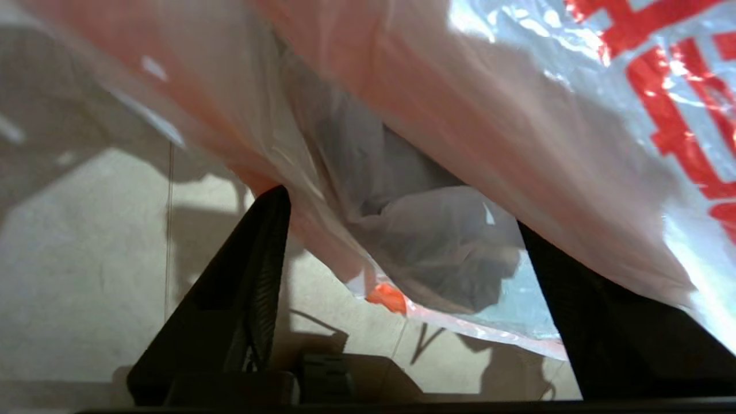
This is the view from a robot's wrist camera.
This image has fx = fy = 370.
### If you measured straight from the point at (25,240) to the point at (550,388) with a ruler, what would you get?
Close to 30.9 in.

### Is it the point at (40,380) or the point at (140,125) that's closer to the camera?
The point at (140,125), by the look of it.

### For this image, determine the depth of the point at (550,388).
Its depth is about 25.8 in.

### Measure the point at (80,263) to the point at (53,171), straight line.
Best guess: 4.2 in.

